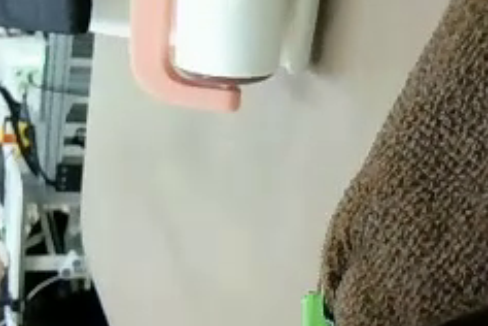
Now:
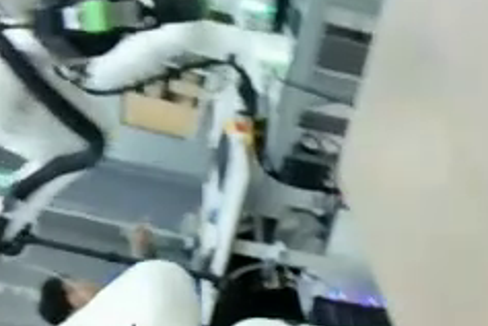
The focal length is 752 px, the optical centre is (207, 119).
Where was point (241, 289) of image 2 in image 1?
[46, 301]
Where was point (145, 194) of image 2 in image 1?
out of view
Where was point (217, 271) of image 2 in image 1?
[13, 293]
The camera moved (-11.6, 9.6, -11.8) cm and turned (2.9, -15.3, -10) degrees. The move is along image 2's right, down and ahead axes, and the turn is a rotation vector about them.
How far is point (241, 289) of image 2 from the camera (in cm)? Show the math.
Same point in image 1: (46, 301)
Lens distortion: too large to triangulate
Depth ~ 243.4 cm
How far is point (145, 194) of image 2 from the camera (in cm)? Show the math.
Same point in image 1: out of view, so can't triangulate
Depth ~ 554.6 cm
